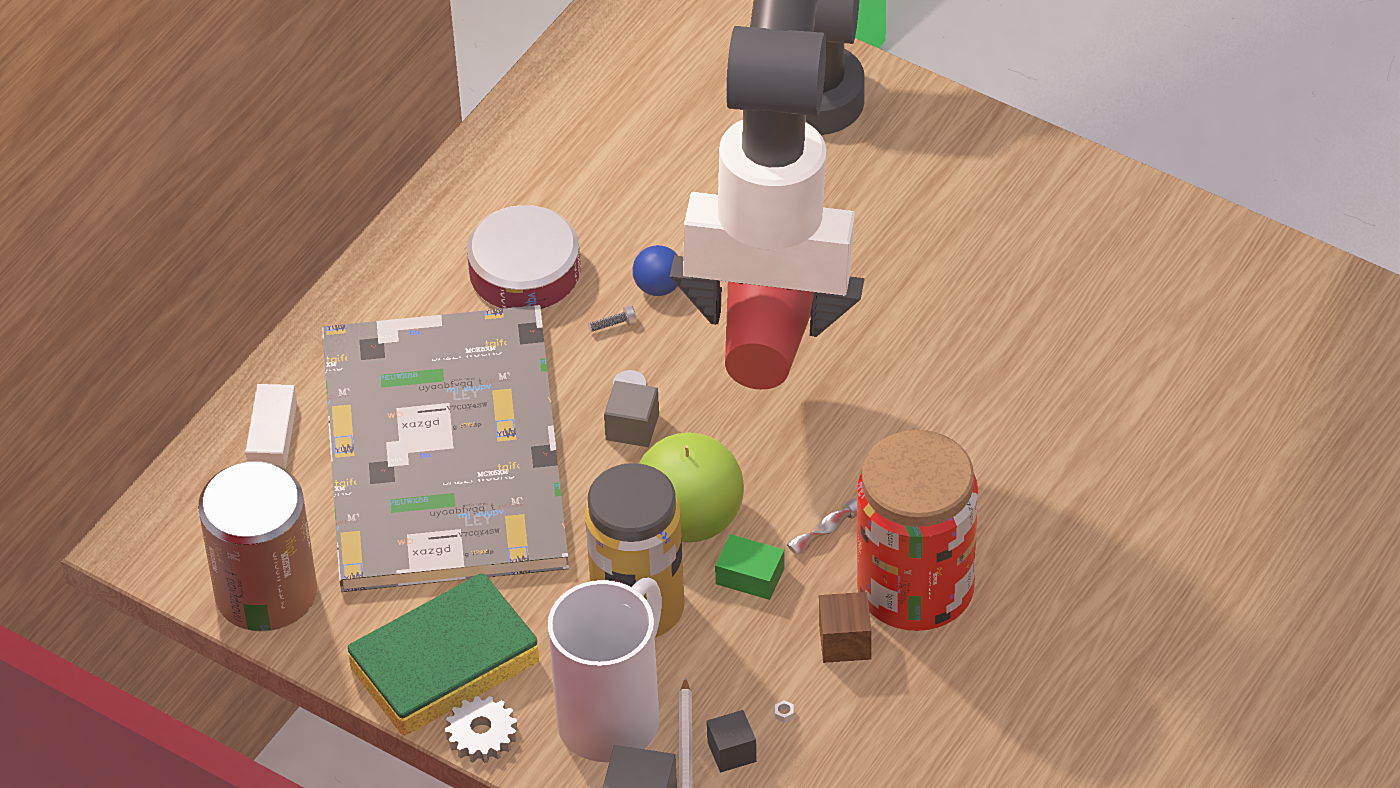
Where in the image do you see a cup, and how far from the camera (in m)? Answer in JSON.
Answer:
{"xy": [764, 332], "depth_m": 3.129}

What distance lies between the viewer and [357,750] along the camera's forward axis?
407.6cm

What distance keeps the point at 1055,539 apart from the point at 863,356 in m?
0.22

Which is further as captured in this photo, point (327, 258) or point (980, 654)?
point (327, 258)

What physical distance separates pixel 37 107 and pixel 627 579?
0.61 metres

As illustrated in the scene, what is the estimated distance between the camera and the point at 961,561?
10.023ft

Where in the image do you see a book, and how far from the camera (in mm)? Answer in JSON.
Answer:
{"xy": [442, 449], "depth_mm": 3202}

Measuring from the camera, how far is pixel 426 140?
12.636 feet

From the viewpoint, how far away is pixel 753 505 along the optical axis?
10.433 ft

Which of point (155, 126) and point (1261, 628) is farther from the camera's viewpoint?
point (155, 126)

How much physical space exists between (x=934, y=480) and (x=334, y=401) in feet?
1.60

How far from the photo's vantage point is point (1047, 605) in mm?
3115

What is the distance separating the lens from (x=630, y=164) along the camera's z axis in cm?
339.9

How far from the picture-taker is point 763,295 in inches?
123.98

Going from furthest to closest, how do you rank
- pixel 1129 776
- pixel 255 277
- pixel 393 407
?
pixel 255 277
pixel 393 407
pixel 1129 776

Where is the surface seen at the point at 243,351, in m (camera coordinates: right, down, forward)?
(-0.389, -0.036, 3.717)

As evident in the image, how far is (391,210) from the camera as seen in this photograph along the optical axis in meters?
3.38

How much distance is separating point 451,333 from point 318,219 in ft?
1.62

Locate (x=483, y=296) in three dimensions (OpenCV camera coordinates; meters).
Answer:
(-0.164, -0.074, 3.305)
